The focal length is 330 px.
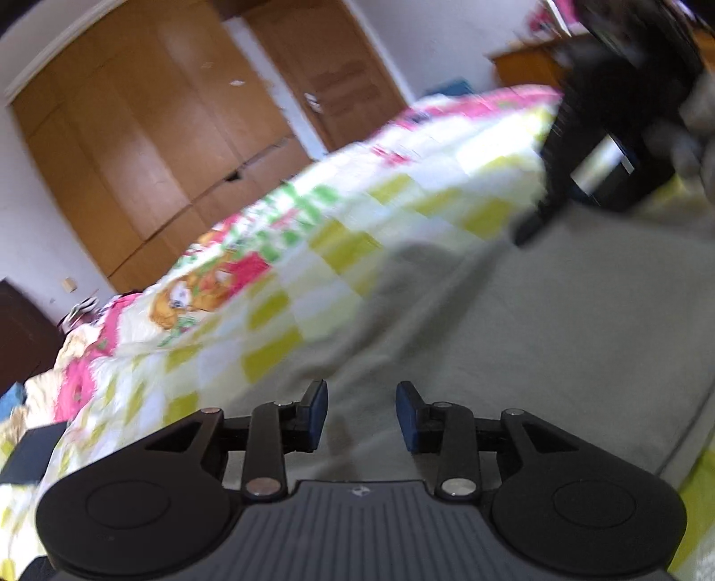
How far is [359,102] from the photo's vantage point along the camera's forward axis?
101.42 inches

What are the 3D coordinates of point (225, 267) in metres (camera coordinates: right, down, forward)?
(-0.259, -0.078, 0.603)

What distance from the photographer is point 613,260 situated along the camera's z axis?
0.526ft

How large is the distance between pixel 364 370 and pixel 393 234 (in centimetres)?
18.8

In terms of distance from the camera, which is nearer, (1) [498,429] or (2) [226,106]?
(1) [498,429]

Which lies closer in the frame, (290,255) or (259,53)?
(290,255)

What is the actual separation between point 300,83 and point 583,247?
2.930 metres

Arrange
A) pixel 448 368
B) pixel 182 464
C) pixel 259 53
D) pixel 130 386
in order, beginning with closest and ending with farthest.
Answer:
pixel 182 464 < pixel 448 368 < pixel 130 386 < pixel 259 53

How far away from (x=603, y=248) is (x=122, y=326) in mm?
1028

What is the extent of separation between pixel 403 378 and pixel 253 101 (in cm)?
231.2

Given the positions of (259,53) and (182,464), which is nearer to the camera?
(182,464)

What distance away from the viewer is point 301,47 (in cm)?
220.3

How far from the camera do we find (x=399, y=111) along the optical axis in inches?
107.50

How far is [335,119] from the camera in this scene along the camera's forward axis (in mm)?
2570

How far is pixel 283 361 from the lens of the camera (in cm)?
24.1

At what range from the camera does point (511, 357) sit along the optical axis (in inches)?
6.19

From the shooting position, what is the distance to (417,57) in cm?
223.2

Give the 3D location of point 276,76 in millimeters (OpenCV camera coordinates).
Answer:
(-697, -1945, 2259)

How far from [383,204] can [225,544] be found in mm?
421

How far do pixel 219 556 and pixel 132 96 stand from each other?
8.379ft

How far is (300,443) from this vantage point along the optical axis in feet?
0.331

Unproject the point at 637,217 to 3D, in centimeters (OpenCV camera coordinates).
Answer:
(18.8, -6.1, 16.2)

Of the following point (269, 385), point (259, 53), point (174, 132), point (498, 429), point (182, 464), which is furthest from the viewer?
point (259, 53)
